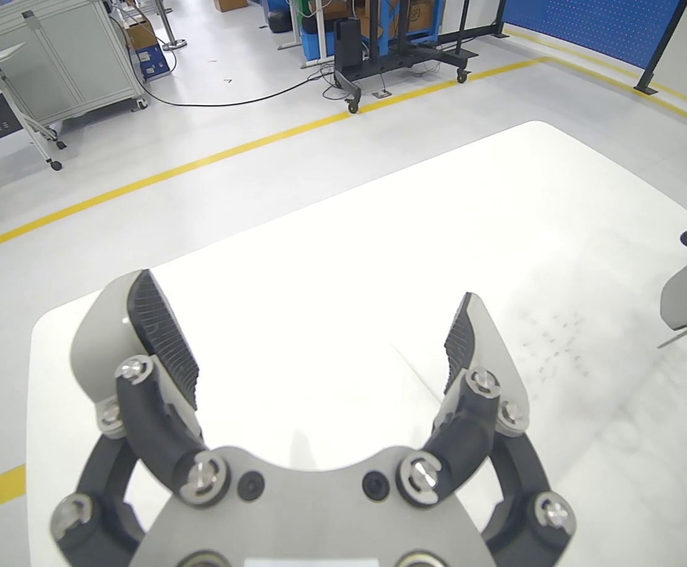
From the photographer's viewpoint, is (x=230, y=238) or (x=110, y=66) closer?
(x=230, y=238)

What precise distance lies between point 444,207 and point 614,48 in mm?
2957

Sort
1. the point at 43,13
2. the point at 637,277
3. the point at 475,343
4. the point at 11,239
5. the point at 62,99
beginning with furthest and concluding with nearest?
the point at 62,99
the point at 43,13
the point at 11,239
the point at 637,277
the point at 475,343

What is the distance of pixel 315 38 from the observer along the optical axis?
8.497 feet

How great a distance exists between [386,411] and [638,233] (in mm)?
475

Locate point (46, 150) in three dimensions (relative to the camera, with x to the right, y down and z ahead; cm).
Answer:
(-220.8, -99.0, 191.9)

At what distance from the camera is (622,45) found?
203.7cm

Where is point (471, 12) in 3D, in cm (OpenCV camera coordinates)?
(111.7, -233.5, 247.0)

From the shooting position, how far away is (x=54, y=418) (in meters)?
0.301

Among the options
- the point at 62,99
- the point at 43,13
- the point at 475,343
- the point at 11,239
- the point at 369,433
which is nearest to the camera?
the point at 475,343

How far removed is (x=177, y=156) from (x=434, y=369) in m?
2.262

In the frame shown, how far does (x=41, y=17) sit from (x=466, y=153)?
10.687 feet

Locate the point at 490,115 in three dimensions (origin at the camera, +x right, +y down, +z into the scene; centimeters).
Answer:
(95.1, -108.6, 192.8)

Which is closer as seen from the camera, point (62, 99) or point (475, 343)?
point (475, 343)

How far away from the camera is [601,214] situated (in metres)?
0.474

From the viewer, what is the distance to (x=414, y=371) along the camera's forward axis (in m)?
0.338

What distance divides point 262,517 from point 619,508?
384 mm

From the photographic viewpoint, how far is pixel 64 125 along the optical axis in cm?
238.1

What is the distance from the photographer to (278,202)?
1.602 m

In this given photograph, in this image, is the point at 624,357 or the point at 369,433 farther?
the point at 624,357

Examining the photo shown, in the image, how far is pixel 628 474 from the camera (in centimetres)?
28.2

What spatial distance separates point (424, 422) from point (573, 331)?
0.712 ft

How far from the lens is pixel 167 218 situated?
5.168 feet
